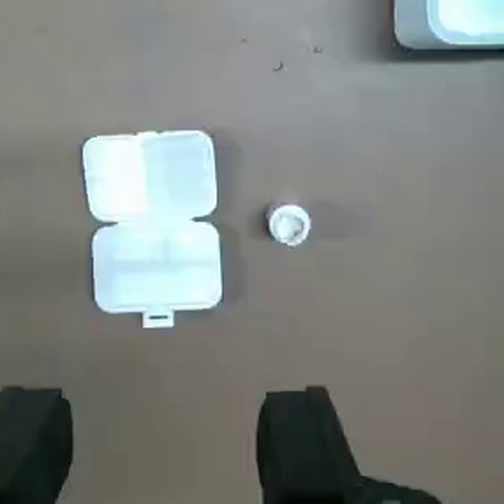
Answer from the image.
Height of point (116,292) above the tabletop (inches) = 0.8
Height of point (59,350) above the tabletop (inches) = 0.0
